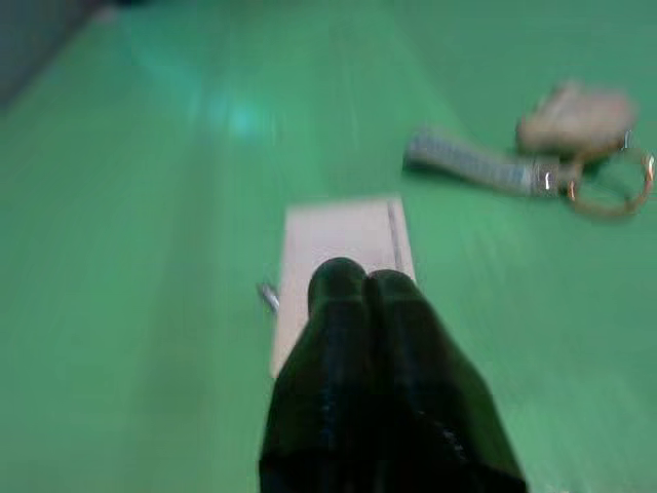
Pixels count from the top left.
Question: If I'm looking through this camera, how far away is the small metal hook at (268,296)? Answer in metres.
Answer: 0.17 metres

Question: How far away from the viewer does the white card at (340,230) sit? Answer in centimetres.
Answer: 19 centimetres

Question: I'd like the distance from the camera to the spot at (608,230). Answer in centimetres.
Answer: 17 centimetres

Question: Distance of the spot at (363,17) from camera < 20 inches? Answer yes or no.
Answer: yes

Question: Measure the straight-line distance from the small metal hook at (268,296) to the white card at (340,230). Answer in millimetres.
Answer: 43 millimetres

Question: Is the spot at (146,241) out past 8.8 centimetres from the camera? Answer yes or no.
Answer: yes

